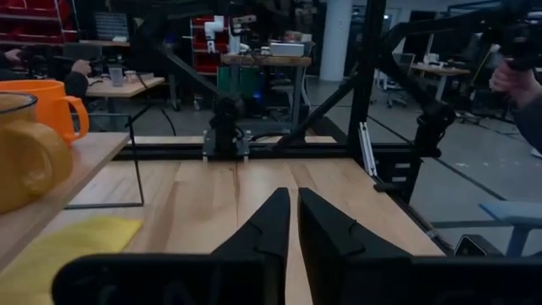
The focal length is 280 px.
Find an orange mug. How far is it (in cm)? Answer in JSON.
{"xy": [53, 114], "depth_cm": 35.8}
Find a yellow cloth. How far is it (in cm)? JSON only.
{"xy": [102, 234], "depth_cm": 44.0}
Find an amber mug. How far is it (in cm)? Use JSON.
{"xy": [35, 149], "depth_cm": 26.2}
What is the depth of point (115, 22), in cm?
421.3
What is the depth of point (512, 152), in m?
3.31
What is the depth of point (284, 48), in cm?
249.1
